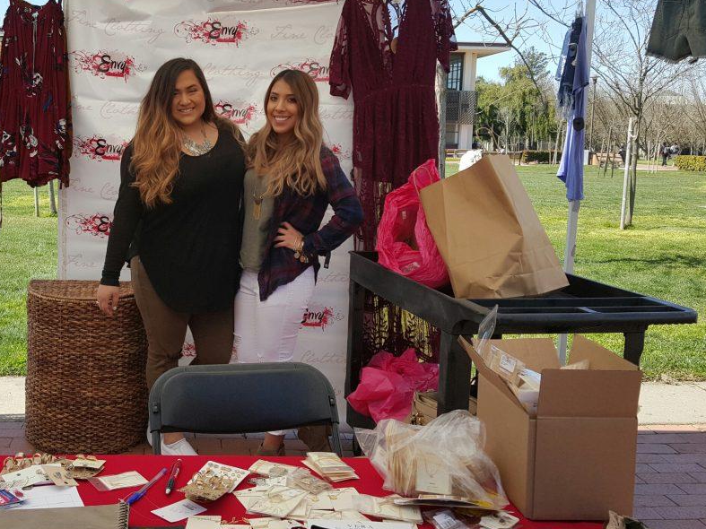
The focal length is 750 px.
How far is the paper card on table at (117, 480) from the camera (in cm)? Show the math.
Edges: (93, 485), (144, 477)
True span ≈ 10.4 cm
Span in the image = √((144 - 93)² + (485 - 477)²) = 52 px
Distance = focal length × true span / span in the image = 750 × 10.4 / 52 = 150.0 cm
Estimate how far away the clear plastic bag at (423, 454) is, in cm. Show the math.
Edges: (357, 431), (508, 504)
True span ≈ 32.3 cm
Span in the image = √((508 - 357)² + (504 - 431)²) = 168 px
Distance = focal length × true span / span in the image = 750 × 32.3 / 168 = 144.2 cm
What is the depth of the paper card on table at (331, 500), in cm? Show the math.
Edges: (311, 497), (358, 495)
True span ≈ 8.9 cm
Span in the image = √((358 - 311)² + (497 - 495)²) = 47 px
Distance = focal length × true span / span in the image = 750 × 8.9 / 47 = 142.0 cm
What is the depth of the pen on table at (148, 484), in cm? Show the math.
Edges: (125, 503), (167, 469)
True span ≈ 10.4 cm
Span in the image = √((167 - 125)² + (503 - 469)²) = 54 px
Distance = focal length × true span / span in the image = 750 × 10.4 / 54 = 144.4 cm
